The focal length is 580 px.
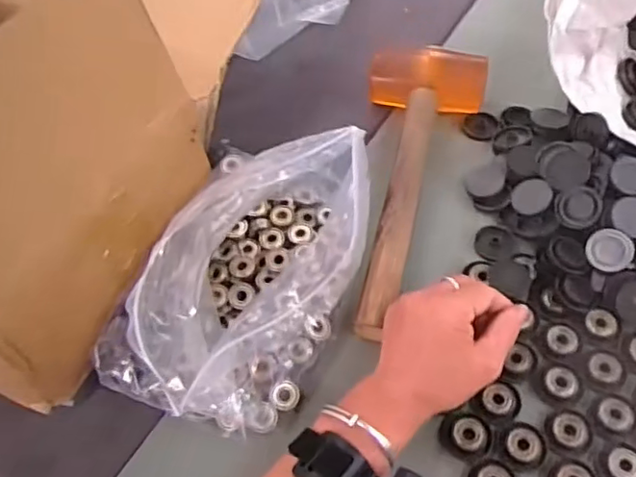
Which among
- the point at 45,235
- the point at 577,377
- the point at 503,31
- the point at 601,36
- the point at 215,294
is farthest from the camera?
the point at 503,31

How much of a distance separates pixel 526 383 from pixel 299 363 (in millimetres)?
167

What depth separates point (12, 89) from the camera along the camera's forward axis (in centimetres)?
33.8

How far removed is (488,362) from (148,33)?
32.2 cm

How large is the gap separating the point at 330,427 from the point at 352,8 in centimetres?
47.9

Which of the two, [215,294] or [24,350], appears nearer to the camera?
[24,350]

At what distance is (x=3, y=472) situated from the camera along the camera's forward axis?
1.357ft

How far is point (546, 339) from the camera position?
437 mm

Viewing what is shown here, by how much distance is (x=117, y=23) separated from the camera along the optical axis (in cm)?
39.0

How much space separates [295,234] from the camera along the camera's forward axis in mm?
498

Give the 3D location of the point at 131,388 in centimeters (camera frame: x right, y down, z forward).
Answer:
(-13.9, 11.1, 42.6)

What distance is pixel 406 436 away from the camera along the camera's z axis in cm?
37.1

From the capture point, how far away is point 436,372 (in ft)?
1.221

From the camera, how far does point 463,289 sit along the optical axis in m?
0.399

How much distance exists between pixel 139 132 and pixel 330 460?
261 mm

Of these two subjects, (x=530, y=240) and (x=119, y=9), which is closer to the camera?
(x=119, y=9)

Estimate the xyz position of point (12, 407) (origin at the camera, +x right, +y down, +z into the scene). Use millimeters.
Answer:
(-233, 128, 434)

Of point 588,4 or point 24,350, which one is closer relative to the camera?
point 24,350

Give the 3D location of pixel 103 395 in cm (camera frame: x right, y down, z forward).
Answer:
(-16.3, 11.9, 43.4)

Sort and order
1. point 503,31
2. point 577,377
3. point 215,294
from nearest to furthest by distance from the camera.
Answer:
point 577,377 < point 215,294 < point 503,31

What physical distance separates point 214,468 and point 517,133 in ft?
1.274

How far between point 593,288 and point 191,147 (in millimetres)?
335

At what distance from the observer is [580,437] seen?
0.395 m
